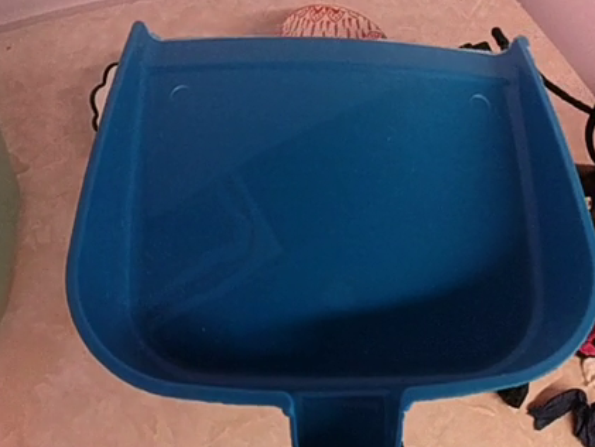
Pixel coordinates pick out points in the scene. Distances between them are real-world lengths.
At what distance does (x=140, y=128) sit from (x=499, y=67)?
0.107m

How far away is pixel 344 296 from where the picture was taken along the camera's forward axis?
0.378 feet

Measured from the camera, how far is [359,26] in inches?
19.92

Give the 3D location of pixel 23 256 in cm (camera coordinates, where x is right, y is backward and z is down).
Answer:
(-22.9, -37.5, 2.7)

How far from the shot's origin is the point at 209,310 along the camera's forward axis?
0.376ft

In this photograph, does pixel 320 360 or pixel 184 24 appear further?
pixel 184 24

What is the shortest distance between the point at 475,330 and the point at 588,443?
1.354 feet

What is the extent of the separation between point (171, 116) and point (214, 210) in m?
0.032

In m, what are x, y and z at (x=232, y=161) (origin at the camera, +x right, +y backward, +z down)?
(-0.017, -0.130, -0.016)

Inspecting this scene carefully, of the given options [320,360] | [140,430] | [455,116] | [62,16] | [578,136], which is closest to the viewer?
[320,360]

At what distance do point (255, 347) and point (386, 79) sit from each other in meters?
0.082

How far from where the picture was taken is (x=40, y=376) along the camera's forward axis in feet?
1.102

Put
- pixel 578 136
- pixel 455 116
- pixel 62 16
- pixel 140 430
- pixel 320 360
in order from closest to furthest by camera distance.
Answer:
pixel 320 360 → pixel 455 116 → pixel 140 430 → pixel 62 16 → pixel 578 136

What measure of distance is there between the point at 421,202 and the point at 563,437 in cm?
40.6

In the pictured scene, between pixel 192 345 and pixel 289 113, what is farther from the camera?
pixel 289 113

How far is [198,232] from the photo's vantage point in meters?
0.122

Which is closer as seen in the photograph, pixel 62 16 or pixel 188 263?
pixel 188 263

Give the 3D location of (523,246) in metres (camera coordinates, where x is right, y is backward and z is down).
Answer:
(0.058, -0.118, 0.006)

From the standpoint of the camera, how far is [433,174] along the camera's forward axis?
127 millimetres

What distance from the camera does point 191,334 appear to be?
0.112 metres

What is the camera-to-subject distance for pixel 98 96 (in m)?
0.410

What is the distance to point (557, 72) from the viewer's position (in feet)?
2.168

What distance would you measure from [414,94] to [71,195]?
35.8 centimetres
